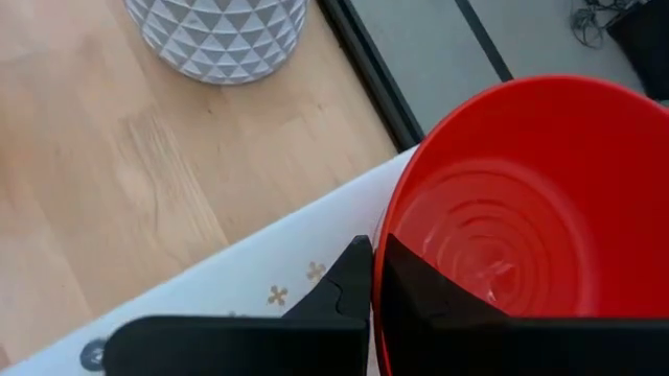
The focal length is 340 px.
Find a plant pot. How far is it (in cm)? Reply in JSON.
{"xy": [218, 38], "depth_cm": 20.4}
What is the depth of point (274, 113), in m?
0.273
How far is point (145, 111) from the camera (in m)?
0.247
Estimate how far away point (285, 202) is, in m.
0.262
